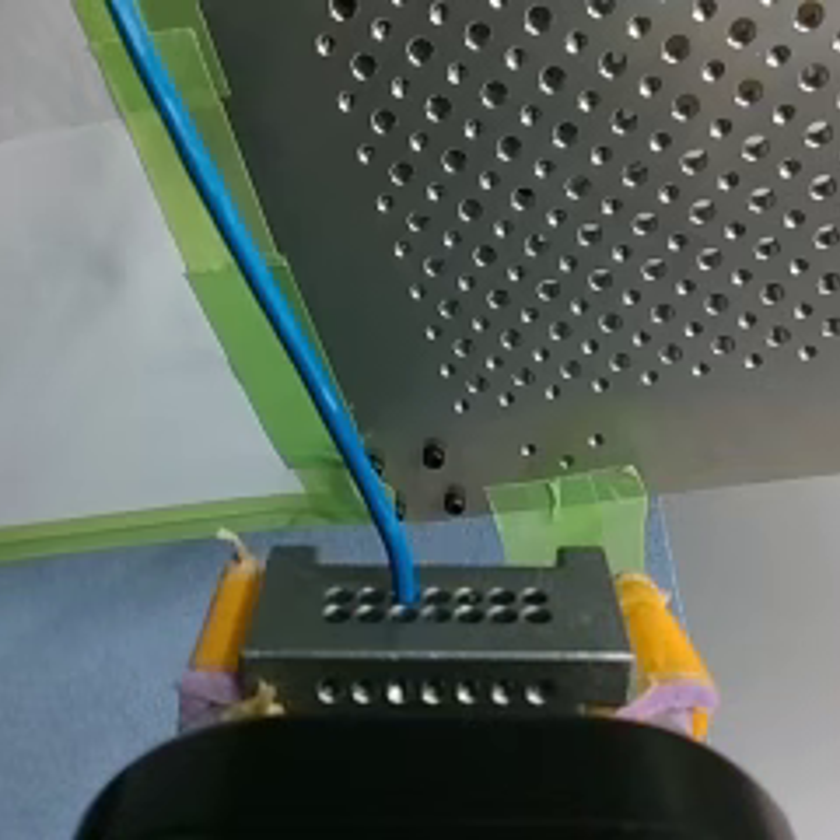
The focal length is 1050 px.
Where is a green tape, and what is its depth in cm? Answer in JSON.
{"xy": [582, 509], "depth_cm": 48.6}
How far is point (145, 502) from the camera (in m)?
0.53
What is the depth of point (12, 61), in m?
0.38
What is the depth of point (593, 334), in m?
0.42
